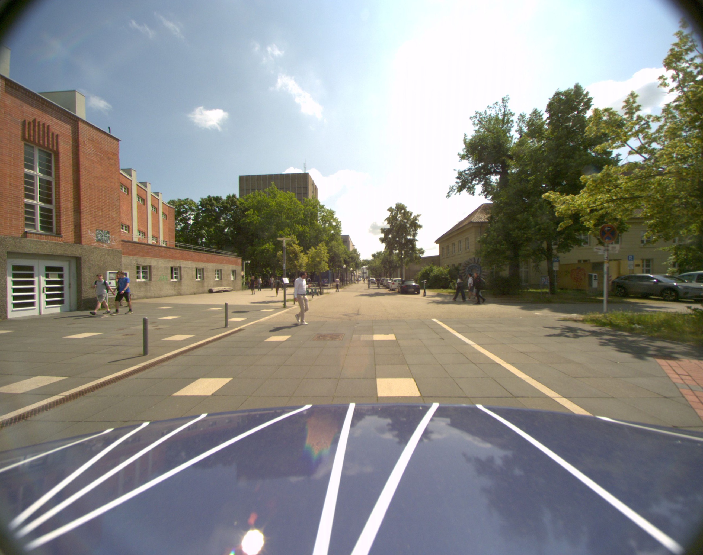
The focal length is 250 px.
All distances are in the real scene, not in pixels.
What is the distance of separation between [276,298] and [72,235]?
12.0 meters

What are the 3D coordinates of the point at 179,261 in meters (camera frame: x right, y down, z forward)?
(-14.84, -1.61, 21.13)

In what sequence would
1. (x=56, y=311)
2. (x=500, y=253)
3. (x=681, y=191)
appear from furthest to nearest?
(x=500, y=253) → (x=56, y=311) → (x=681, y=191)

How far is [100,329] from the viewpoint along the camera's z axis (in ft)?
27.2

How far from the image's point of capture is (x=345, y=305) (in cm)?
1489

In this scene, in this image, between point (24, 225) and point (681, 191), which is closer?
point (681, 191)

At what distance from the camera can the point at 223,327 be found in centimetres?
871

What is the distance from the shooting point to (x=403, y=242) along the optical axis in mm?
25274

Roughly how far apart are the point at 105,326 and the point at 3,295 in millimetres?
4117

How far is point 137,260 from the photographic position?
1731 cm

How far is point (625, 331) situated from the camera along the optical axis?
6.85m

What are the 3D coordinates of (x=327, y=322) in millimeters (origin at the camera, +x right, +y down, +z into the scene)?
(-992, 1628, 9637)

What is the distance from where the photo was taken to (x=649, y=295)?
15738mm

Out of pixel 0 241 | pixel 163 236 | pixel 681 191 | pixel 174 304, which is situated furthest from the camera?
pixel 163 236

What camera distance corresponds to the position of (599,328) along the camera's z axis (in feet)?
23.4

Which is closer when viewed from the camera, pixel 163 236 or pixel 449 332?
pixel 449 332

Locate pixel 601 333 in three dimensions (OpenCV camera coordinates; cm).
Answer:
(674, 143, 670)

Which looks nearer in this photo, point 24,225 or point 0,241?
point 0,241

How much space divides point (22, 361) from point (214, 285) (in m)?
21.8

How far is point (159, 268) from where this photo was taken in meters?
19.1

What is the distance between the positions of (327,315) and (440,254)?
1428 inches

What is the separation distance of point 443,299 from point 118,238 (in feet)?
66.0

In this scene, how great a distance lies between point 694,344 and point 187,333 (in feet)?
42.7
